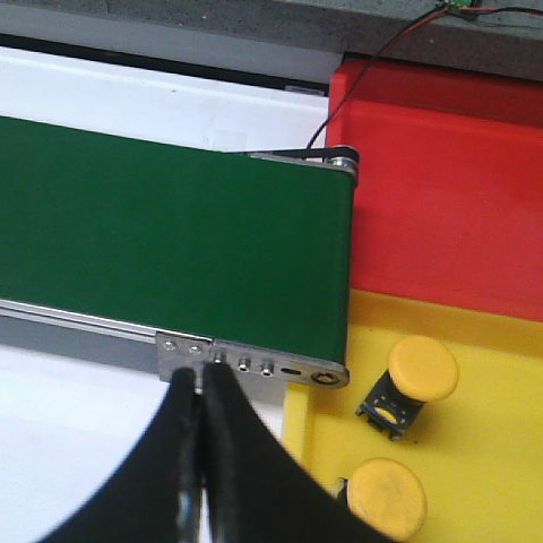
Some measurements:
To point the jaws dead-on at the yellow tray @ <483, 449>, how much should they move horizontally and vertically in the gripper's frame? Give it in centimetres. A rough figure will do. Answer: right: 18; down: 17
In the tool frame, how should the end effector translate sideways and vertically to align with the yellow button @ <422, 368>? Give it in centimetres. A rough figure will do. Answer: right: 12; down: 9
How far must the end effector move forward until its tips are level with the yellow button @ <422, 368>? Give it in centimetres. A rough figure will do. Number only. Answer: 17
